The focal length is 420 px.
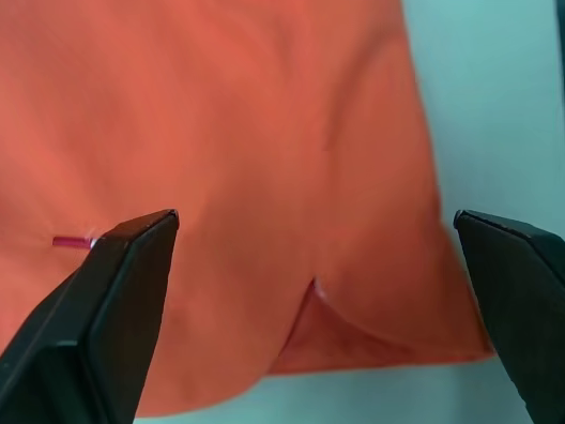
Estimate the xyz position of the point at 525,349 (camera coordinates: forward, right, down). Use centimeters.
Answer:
(7.7, 4.4, 2.5)

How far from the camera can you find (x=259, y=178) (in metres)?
0.118

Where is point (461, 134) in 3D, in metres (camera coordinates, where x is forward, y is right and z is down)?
(0.113, 0.048, -0.021)

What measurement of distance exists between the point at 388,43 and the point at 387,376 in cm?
8.9

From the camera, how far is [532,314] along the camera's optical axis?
0.075 metres

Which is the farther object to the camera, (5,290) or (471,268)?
(5,290)

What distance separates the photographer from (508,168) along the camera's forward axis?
0.369 ft

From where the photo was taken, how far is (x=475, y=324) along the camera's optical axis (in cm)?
10.0

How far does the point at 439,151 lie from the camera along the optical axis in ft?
0.365

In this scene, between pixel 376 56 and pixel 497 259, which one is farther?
pixel 376 56

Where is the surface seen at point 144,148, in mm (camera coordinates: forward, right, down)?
(126, -42, -19)

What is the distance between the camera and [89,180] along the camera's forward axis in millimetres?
128

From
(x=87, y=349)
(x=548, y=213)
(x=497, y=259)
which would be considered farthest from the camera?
(x=548, y=213)

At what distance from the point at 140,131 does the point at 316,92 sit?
0.054 m

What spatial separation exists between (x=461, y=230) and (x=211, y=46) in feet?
0.291

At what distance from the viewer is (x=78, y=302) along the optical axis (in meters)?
0.065

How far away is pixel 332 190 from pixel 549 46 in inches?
2.87

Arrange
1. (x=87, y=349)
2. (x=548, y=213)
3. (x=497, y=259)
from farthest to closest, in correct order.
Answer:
(x=548, y=213) > (x=497, y=259) > (x=87, y=349)

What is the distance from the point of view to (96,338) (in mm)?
61

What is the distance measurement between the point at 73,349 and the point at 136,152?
0.079 m

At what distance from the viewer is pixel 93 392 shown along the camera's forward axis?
64 mm

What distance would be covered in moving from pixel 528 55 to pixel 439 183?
4.6cm
